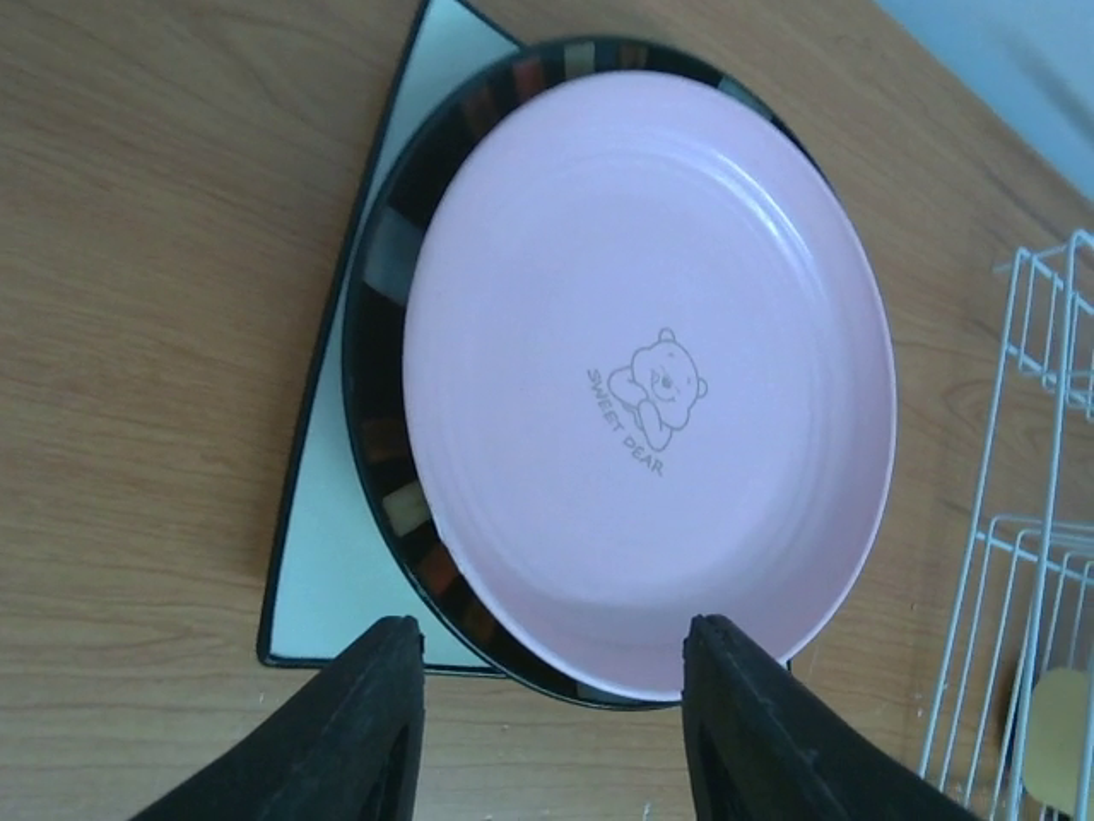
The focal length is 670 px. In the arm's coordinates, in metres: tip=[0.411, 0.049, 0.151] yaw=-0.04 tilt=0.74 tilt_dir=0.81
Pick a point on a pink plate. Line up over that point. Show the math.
Pink plate: pixel (652, 383)
Spot straight below the gripper: (347, 565)
Offset right in the image ≈ 0.101 m
Offset up in the image ≈ 0.058 m
Image right, in the arm's axes = (cos(yaw), sin(yaw)) = (cos(-0.04), sin(-0.04)) = (0.999, -0.040)
Image up, in the arm's axes = (-sin(yaw), cos(yaw)) = (0.040, 0.999)
Move = offset right × image right + offset up × image up = 0.101 × (0.999, -0.040) + 0.058 × (0.040, 0.999) = (0.103, 0.054) m
New position = tip + move = (0.411, 0.049) + (0.103, 0.054) = (0.514, 0.103) m
Distance to move = √(0.103² + 0.054²) = 0.116 m
Lined up before the move (within 0.02 m)? 0.116 ≥ 0.02, so no
